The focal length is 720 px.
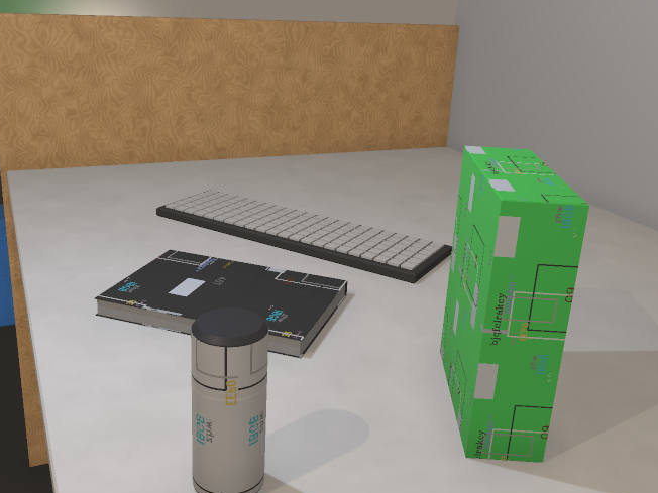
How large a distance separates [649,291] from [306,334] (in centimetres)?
48.3

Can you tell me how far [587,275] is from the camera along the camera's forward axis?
0.971 metres

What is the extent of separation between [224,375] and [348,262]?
0.488 metres

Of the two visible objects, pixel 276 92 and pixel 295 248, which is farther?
pixel 276 92

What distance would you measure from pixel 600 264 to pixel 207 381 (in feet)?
2.322

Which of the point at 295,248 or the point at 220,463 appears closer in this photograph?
the point at 220,463

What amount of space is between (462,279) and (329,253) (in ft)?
1.126

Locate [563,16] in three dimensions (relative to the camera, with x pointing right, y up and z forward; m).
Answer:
(0.429, 0.421, 1.306)

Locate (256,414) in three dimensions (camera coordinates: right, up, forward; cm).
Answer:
(-5.0, -11.7, 50.1)

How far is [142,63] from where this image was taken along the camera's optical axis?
4.365ft

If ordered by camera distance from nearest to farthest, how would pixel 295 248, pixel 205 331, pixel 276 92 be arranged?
pixel 205 331 < pixel 295 248 < pixel 276 92

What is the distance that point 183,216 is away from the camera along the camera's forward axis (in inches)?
42.49

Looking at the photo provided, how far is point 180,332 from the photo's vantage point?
2.480ft

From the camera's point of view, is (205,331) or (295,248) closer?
(205,331)

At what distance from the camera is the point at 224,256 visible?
0.965 m

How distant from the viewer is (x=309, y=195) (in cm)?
125.7

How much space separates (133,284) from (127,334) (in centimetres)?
8.3

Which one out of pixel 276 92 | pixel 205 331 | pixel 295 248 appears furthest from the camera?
pixel 276 92

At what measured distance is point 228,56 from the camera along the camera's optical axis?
139.5 centimetres

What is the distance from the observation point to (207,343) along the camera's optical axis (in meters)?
0.473

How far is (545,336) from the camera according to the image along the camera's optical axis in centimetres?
54.5

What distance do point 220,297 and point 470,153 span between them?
12.70 inches

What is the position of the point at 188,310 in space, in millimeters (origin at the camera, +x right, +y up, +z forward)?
(-149, -67, 762)
